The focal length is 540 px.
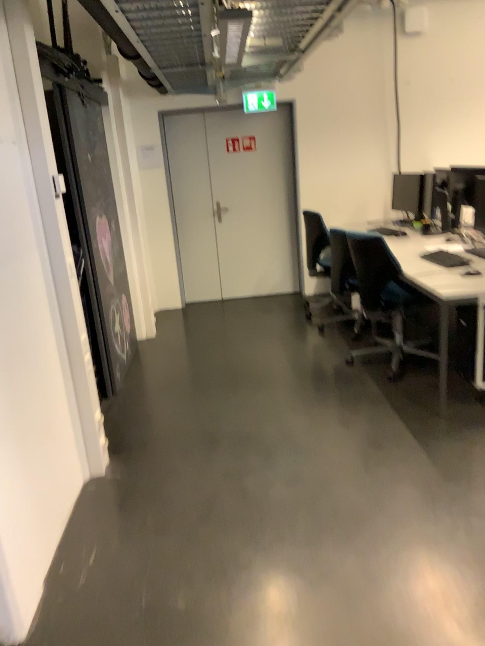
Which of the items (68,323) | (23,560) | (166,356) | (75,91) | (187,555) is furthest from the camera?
(166,356)

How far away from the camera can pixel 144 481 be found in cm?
269

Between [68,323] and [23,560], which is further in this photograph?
[68,323]

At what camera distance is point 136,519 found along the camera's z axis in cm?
241

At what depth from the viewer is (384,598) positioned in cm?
189

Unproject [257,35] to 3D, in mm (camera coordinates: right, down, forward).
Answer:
(101, -1738, 3350)

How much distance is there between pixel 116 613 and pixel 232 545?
1.68ft

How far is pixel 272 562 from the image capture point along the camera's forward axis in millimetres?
2092

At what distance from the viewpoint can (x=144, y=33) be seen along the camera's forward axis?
2.95 meters

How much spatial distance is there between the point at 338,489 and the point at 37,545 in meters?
1.30

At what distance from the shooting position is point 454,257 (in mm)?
3602

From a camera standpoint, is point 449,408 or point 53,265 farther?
point 449,408

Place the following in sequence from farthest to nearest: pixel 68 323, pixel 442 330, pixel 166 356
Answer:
1. pixel 166 356
2. pixel 442 330
3. pixel 68 323

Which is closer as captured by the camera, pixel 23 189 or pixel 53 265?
pixel 23 189

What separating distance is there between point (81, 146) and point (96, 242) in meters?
0.70

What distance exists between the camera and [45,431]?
229 centimetres

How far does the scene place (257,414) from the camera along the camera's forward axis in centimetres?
329

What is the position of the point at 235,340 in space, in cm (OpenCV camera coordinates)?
(-5, 21, 457)

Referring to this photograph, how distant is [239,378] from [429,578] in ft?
6.72

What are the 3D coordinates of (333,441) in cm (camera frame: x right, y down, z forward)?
(49, 67, 290)

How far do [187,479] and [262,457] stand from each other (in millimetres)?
413

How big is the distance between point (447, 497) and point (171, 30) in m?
2.71

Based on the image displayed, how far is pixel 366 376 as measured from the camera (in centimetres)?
369
